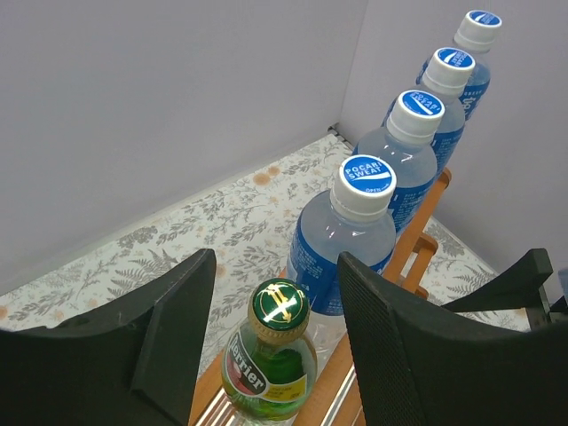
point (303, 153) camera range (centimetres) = 88.9
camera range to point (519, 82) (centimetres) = 55.7
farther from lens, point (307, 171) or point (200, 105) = point (307, 171)
